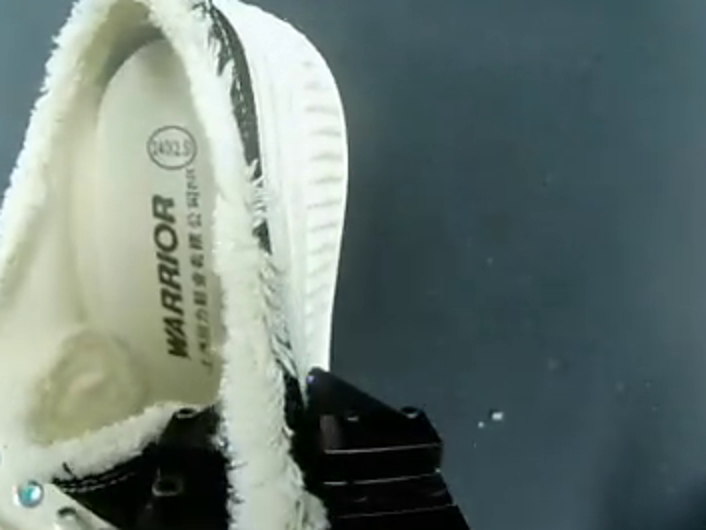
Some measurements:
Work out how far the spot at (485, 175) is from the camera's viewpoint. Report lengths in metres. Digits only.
0.133
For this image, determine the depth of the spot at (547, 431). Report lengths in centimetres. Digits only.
14.2
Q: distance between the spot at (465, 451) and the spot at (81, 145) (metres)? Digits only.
0.164
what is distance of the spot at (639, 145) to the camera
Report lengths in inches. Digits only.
4.7
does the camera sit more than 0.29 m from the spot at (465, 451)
No.
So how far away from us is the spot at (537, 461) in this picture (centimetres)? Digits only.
14.4
